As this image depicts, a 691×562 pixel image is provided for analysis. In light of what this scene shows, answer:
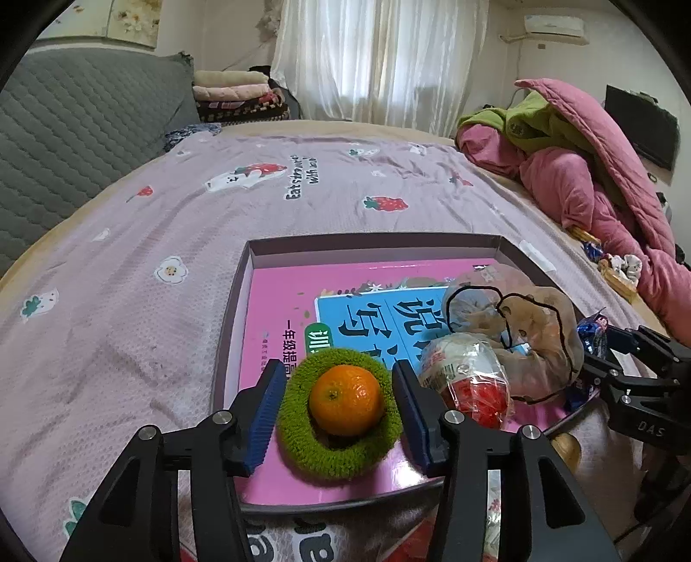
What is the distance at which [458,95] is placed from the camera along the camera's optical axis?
2.099m

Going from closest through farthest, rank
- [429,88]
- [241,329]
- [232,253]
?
[241,329] < [232,253] < [429,88]

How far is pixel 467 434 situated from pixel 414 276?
0.669 ft

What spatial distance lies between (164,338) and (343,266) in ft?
0.586

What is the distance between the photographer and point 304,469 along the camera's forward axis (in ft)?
0.357

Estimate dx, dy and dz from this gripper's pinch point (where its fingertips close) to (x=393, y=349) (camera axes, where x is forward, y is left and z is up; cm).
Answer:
(5.6, -3.7, -0.3)

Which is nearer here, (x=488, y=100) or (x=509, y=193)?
(x=509, y=193)

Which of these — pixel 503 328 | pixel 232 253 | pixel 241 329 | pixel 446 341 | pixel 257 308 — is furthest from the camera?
pixel 232 253

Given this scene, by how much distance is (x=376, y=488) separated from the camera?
4.40 inches

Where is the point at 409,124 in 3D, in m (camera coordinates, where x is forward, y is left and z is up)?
(2.341, -0.717, 1.819)

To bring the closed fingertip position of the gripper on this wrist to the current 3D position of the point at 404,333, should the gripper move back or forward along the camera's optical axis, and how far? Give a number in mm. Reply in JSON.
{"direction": "forward", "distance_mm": 68}

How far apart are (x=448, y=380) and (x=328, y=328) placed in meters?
0.108

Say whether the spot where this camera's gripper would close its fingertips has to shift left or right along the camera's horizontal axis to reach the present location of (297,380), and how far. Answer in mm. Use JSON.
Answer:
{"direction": "left", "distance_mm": 24}

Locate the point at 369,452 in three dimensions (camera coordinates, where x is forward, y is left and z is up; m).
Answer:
(0.112, -0.013, -0.075)

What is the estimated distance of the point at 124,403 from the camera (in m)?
0.132

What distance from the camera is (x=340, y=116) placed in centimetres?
218.0

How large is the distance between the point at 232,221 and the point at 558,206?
0.713 metres

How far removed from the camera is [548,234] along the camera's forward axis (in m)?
0.377

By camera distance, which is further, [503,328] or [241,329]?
[241,329]

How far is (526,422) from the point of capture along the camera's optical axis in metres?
0.135

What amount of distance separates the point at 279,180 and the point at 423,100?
270.7cm

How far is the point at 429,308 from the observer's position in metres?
0.221

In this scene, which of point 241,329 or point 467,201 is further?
point 467,201

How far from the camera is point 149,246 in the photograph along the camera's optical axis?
257 millimetres

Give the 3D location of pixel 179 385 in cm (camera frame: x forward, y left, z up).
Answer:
(15.3, 11.3, -6.2)

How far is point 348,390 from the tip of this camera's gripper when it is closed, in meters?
0.013

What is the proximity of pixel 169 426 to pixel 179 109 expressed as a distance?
155.1 centimetres
